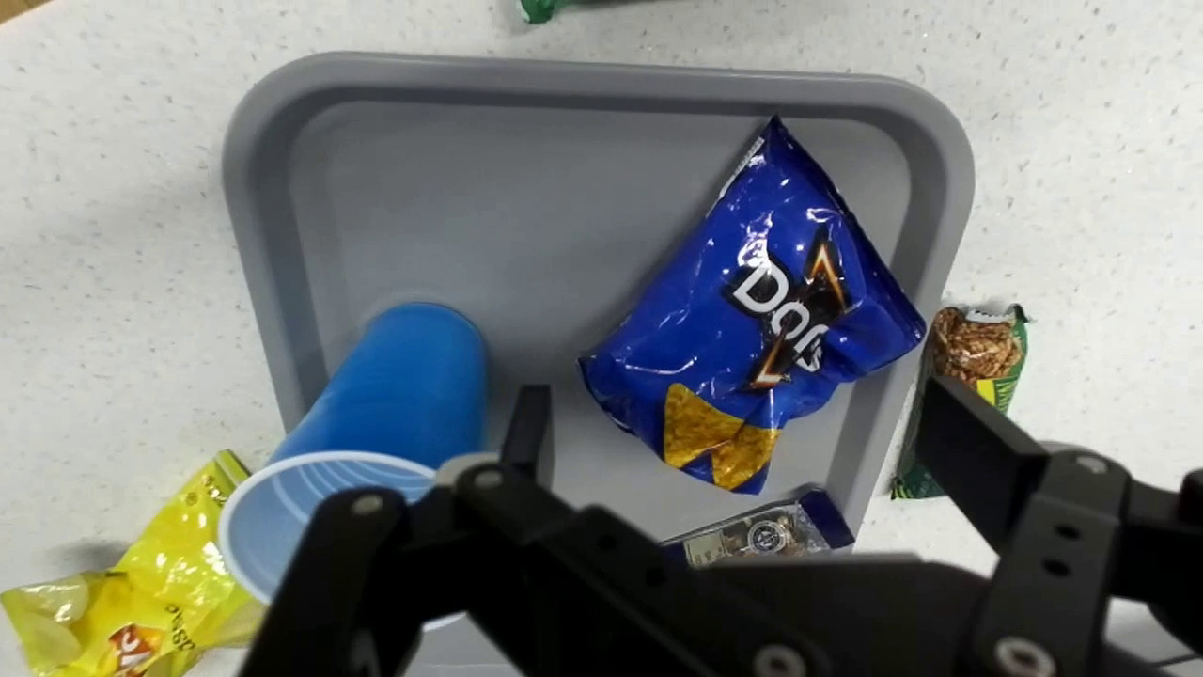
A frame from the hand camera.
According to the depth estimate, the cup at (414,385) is 25.2 centimetres from the camera.
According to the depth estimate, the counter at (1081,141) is 29.3 centimetres from the camera.
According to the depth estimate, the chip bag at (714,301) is 27.6 centimetres from the camera.
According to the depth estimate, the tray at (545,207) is 29.6 centimetres from the camera.
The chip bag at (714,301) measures 13.0 centimetres across.
